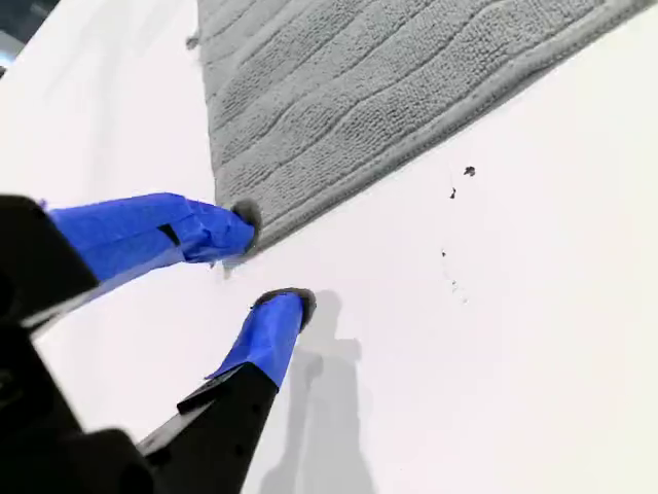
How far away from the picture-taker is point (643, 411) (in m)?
0.103

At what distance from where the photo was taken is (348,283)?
163 mm

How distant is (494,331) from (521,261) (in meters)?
0.021

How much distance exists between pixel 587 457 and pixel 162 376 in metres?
0.171

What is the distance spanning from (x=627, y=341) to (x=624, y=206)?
34 millimetres

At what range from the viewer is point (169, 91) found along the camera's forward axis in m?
0.297

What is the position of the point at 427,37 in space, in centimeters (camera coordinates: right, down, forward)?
(3.5, -7.6, 17.1)

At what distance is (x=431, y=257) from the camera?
0.480 feet

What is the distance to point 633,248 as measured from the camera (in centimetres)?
11.4

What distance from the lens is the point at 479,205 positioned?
0.465ft

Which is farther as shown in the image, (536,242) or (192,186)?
(192,186)

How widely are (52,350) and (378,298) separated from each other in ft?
0.761

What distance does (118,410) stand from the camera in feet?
0.733

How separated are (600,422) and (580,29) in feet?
0.358

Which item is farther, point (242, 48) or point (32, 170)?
point (32, 170)

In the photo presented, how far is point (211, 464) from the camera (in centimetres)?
8.0

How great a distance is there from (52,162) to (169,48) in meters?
0.154

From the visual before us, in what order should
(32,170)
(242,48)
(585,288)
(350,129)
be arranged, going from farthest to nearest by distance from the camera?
(32,170)
(242,48)
(350,129)
(585,288)

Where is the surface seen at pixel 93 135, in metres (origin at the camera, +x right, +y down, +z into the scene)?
(-0.181, -0.084, 0.354)

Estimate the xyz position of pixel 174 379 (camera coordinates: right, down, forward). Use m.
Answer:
(-0.070, 0.059, 0.206)

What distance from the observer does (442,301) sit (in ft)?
0.458

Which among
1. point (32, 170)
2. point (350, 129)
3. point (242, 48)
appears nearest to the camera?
point (350, 129)

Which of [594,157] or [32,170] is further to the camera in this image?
[32,170]
